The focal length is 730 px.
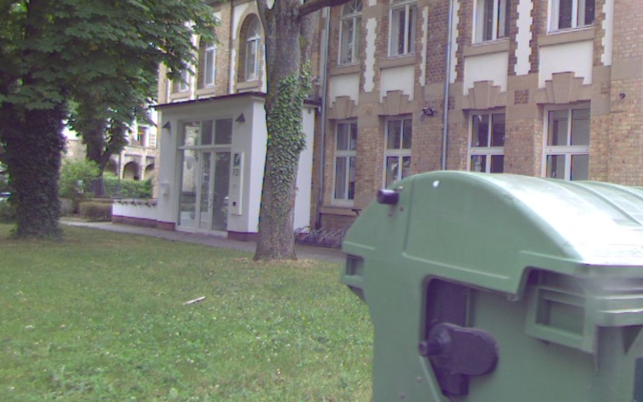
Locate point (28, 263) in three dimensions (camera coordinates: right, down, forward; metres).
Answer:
(-3.76, 0.77, 10.06)

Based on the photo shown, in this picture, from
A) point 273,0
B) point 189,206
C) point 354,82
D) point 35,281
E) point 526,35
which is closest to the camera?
point 35,281

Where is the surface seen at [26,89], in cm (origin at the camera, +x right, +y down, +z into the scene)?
(-528, -195, 1396)

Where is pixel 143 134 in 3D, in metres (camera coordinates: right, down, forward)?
(-17.93, -6.57, 77.40)

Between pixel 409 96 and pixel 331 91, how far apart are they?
3.20 m

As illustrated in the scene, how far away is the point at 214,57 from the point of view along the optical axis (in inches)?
1000

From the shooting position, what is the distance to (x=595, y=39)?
1335cm

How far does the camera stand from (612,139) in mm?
12898

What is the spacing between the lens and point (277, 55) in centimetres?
1173

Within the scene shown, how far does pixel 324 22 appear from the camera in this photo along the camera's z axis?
20208 millimetres

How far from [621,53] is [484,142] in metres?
3.83

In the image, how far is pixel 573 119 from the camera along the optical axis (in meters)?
14.6

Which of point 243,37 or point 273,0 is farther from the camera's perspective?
point 243,37

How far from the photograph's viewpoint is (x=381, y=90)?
18448mm

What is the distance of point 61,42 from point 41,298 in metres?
7.56

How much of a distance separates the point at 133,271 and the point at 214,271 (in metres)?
0.99

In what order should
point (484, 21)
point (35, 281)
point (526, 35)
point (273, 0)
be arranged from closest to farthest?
1. point (35, 281)
2. point (273, 0)
3. point (526, 35)
4. point (484, 21)

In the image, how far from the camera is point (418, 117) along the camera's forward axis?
17288mm

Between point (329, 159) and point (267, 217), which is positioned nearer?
point (267, 217)

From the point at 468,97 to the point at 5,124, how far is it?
382 inches

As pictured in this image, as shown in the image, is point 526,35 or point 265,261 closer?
point 265,261

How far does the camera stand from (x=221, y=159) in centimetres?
2455

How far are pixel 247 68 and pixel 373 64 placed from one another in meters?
6.75
